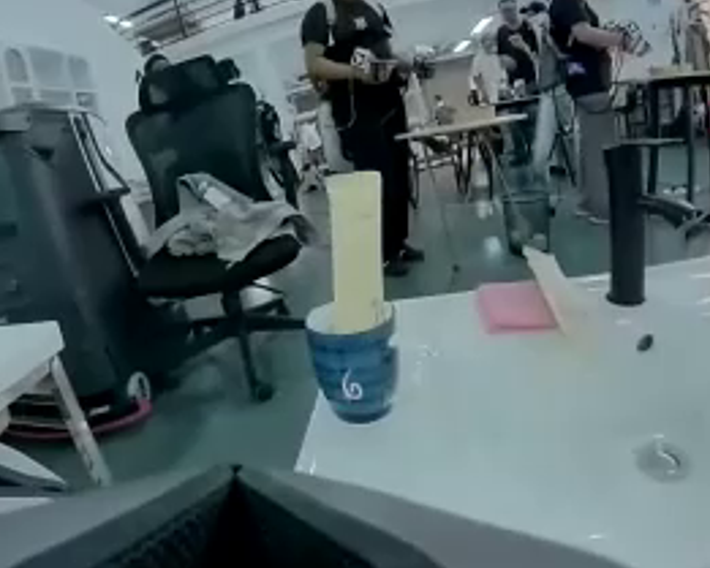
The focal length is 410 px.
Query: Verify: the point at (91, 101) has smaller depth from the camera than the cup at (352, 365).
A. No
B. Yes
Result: A
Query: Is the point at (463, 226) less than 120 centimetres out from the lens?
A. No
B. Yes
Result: A
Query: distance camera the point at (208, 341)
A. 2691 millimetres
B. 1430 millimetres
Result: B
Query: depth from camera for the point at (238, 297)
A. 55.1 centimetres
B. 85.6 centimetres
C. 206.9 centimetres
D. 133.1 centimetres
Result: D
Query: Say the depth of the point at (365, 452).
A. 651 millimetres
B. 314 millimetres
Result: B
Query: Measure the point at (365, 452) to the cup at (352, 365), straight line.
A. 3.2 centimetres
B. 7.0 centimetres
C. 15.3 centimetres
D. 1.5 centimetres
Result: B
